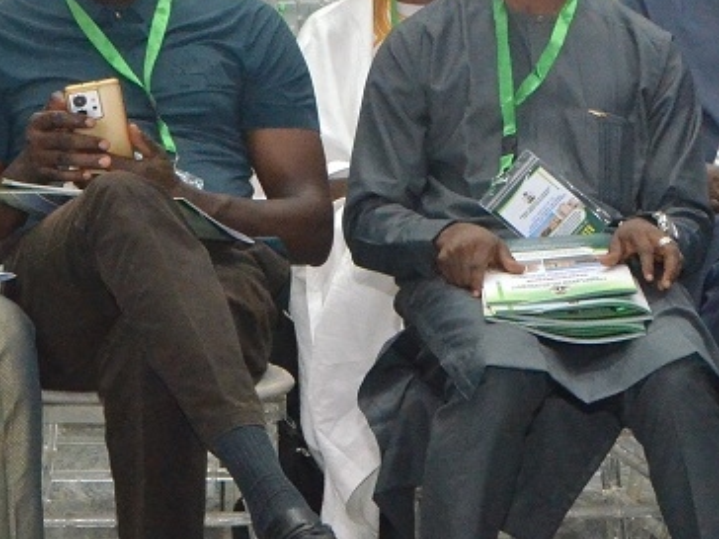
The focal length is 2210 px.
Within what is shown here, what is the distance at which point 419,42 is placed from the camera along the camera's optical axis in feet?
12.2

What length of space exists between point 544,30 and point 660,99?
0.24 meters

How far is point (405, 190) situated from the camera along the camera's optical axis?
3688 mm

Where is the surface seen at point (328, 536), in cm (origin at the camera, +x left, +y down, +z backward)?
(4, 37, -311)

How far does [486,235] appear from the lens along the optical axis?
3502mm

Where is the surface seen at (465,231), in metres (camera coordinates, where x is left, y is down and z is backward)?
(-0.17, -0.06, -3.52)

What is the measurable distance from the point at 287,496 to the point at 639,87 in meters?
1.05

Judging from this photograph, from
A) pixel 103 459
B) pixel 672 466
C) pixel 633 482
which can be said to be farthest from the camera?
pixel 103 459

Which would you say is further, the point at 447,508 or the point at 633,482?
the point at 633,482

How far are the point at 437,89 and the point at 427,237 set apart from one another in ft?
0.94

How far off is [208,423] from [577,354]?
0.62 meters

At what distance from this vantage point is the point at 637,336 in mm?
3398

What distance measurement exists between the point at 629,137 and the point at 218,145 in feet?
2.28

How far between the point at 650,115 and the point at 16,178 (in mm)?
1068

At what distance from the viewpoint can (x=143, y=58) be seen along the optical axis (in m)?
3.71

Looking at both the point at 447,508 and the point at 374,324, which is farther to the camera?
the point at 374,324

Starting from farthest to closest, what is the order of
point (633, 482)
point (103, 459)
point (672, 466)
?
point (103, 459) > point (633, 482) > point (672, 466)

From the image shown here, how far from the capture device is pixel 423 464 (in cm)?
348

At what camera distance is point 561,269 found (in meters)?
3.44

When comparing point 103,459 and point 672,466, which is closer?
point 672,466

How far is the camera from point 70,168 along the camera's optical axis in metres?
3.40

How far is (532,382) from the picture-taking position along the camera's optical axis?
132 inches

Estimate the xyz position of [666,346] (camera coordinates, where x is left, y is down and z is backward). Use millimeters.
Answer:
(-470, 118, -3368)
